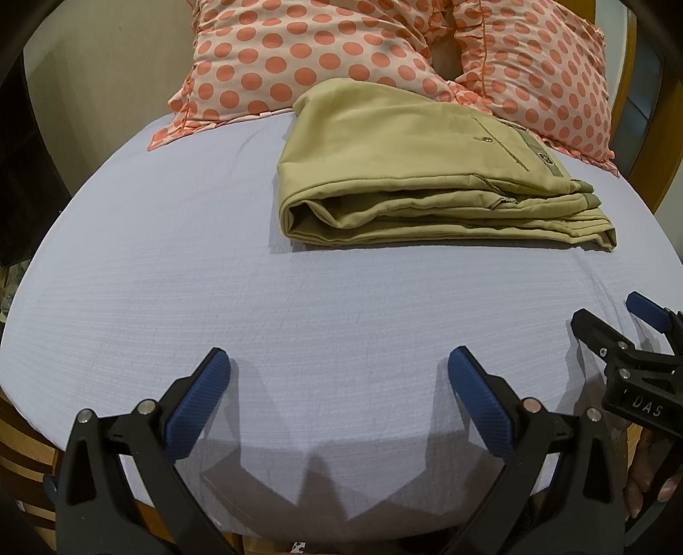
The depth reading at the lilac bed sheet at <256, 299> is 13.6cm.
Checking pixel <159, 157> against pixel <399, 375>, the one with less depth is pixel <399, 375>.
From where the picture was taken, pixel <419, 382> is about 11.0cm away.
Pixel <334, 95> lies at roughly 21.2cm from the camera.
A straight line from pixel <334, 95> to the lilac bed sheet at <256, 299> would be 20.9cm long.
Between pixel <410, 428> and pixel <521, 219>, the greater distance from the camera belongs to pixel <521, 219>.
